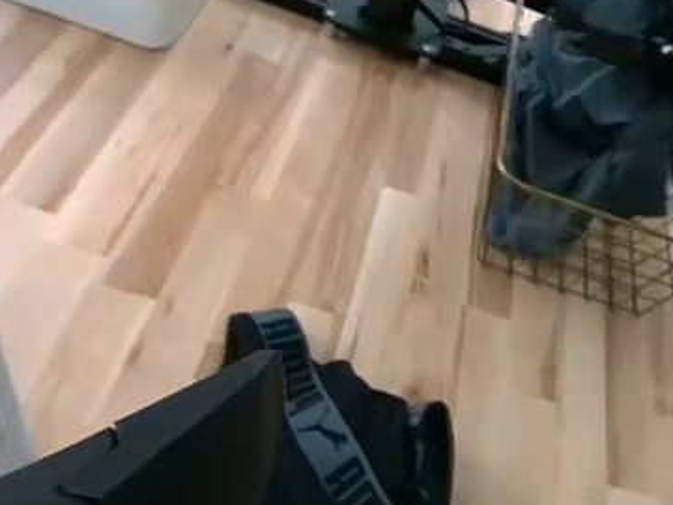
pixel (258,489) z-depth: 9.7 cm
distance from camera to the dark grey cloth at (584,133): 44.8 cm
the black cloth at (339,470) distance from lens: 35.4 cm
